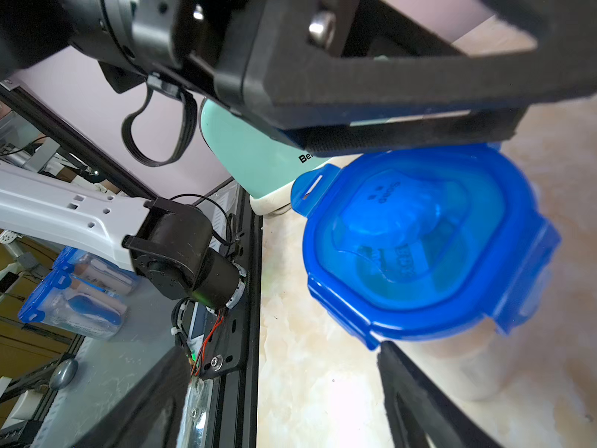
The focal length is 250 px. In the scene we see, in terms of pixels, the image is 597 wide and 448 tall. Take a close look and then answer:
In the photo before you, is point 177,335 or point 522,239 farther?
point 177,335

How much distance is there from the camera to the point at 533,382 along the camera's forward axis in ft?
0.546

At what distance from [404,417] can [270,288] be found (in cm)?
25.8

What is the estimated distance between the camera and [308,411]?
8.83 inches

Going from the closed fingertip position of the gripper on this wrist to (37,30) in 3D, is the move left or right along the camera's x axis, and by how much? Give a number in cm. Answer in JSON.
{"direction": "left", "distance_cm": 11.7}

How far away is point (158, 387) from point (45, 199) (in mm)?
273

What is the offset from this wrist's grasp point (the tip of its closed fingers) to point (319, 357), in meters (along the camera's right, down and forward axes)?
(0.025, 0.071, 0.149)

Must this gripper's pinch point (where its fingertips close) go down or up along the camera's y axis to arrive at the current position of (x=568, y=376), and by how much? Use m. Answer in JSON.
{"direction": "down", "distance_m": 0.035}

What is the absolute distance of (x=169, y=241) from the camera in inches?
10.01

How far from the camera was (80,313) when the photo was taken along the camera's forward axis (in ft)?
1.431

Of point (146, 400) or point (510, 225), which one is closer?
point (146, 400)

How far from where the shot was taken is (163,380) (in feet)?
0.247

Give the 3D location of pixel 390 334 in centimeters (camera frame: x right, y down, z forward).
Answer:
(3.3, 3.7, 9.5)

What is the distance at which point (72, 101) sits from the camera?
1.514 feet

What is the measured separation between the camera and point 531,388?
0.165 m

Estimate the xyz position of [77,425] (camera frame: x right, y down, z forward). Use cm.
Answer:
(-35.5, 30.0, 38.9)

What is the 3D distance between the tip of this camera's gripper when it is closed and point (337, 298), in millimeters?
31

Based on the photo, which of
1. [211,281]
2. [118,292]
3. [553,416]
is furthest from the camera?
[118,292]

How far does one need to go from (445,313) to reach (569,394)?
0.454ft

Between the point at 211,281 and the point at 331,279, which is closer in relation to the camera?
the point at 331,279

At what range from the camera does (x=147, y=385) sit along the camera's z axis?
0.074m

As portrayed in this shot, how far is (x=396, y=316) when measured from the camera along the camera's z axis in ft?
0.313

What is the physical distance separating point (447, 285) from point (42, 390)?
32.14 inches

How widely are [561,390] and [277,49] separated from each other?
22.6 centimetres

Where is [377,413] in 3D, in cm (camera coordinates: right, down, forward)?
(5.9, 13.3, 19.8)

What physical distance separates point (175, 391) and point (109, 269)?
22.38 inches

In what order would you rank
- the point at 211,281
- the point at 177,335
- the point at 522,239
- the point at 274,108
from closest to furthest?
1. the point at 274,108
2. the point at 522,239
3. the point at 211,281
4. the point at 177,335
